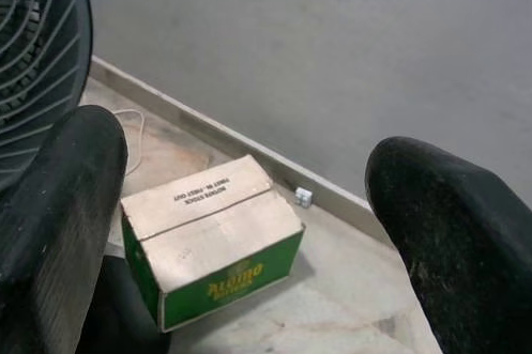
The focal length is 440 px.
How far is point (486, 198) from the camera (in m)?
0.066
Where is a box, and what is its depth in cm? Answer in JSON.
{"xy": [211, 236], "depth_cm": 73.6}
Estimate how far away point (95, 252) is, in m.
0.079
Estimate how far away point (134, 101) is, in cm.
116.8
